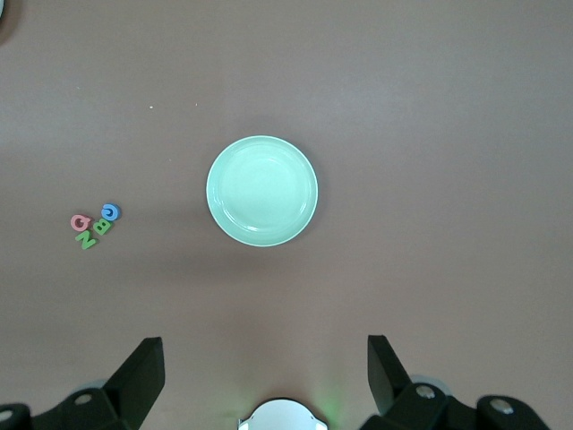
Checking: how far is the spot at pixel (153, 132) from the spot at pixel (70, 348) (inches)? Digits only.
19.0

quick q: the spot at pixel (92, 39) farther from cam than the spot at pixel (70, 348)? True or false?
false

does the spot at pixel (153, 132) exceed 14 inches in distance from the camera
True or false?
true

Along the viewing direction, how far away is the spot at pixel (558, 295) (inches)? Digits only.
26.2

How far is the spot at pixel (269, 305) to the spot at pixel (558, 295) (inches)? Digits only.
22.1

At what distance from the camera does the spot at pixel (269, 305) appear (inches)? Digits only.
26.9

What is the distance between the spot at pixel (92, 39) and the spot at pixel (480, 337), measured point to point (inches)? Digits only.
36.0

